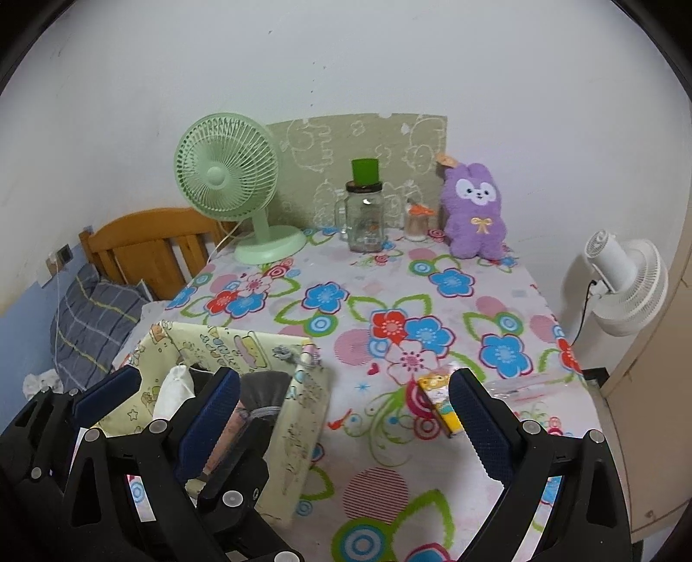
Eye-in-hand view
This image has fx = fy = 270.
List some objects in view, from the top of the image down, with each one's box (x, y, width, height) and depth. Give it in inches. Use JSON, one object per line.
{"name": "green desk fan", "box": [175, 113, 131, 152], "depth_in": 15.0}
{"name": "purple plush toy", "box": [437, 154, 69, 106], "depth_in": 18.5}
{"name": "small glass jar", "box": [335, 182, 50, 71], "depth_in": 19.5}
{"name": "small glass jar", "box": [404, 200, 30, 42], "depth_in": 20.7}
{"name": "wooden headboard", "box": [80, 208, 149, 92], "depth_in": 30.8}
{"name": "white cloth", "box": [152, 365, 43, 55], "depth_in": 8.6}
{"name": "yellow packet", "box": [417, 365, 46, 72], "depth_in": 10.1}

